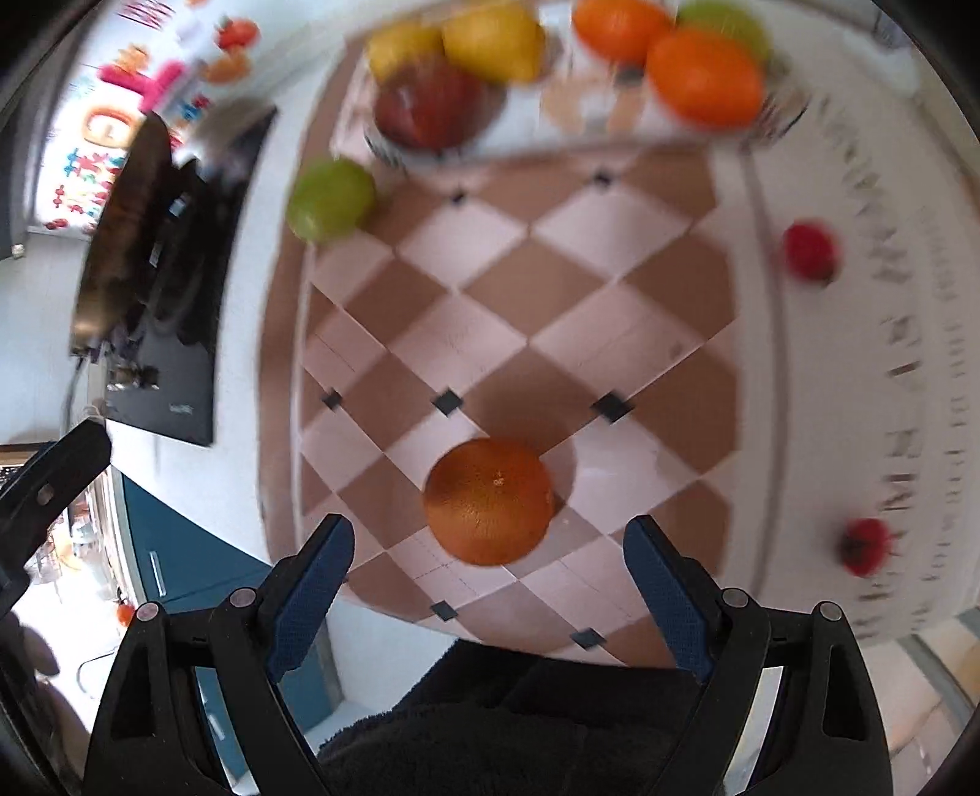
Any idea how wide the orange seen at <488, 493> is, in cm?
5.3 cm
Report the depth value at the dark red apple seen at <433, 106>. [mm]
145 mm
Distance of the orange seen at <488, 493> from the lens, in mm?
140 mm
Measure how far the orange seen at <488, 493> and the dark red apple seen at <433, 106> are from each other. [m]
0.192 m
